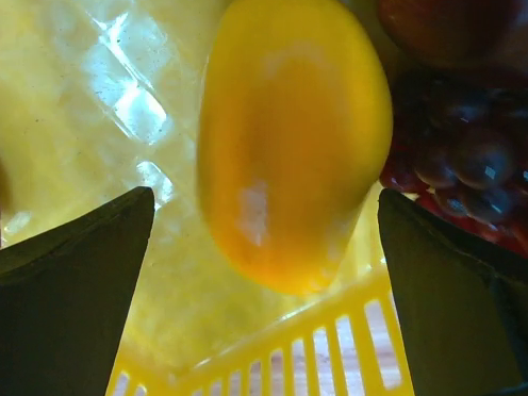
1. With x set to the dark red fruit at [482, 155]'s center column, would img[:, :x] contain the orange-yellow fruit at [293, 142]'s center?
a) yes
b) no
a
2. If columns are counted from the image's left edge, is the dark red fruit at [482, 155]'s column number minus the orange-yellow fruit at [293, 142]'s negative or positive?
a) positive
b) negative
a
